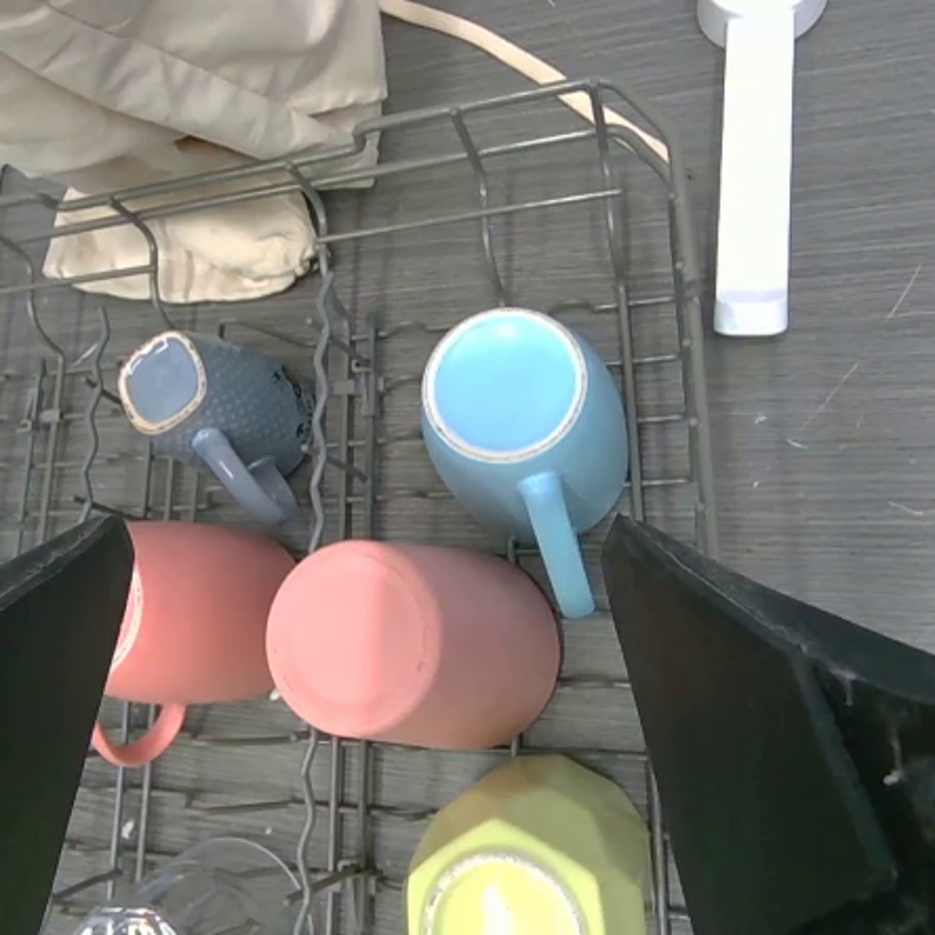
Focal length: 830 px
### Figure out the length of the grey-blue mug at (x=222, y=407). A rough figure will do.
97 mm or so.

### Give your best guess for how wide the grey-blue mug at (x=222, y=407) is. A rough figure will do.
Just about 62 mm.

